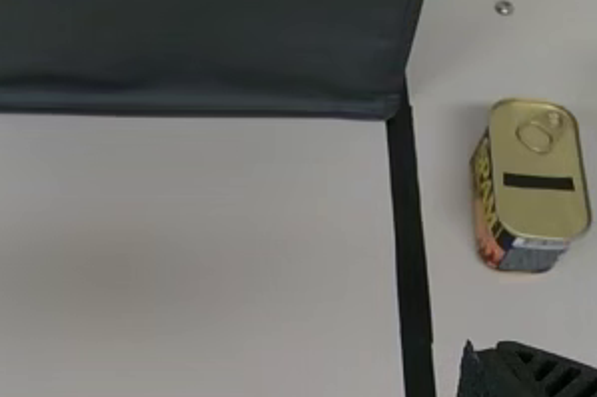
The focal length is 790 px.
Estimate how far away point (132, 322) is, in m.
0.472
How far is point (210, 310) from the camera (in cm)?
47.7
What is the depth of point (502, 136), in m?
0.479
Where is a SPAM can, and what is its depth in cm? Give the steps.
Position in the image: (526, 166)
Edges: (526, 101), (535, 273)
Size in the image = √((535 - 526)² + (273 - 101)²) = 172 px
Physical size ≈ 10.8 cm
Depth = focal length × physical size / size in the image = 790 × 10.8 / 172 = 49.6 cm
